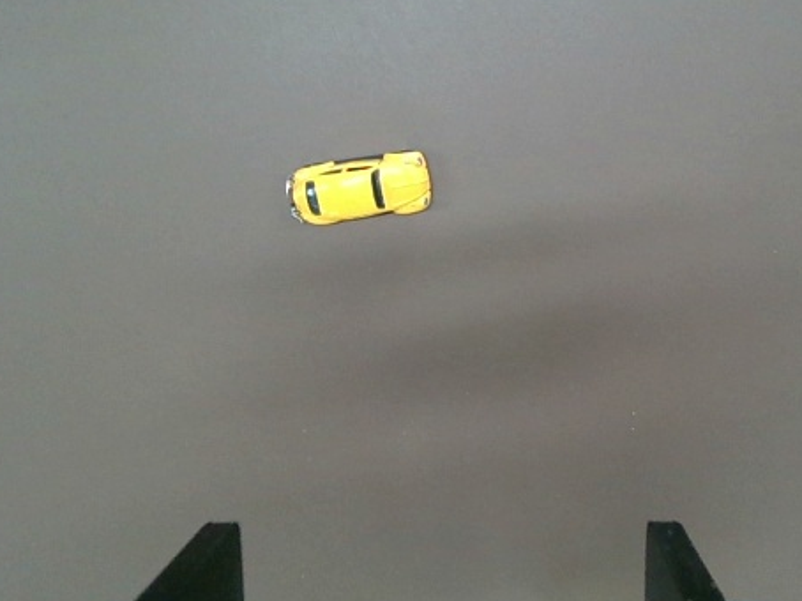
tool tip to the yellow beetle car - 38 cm
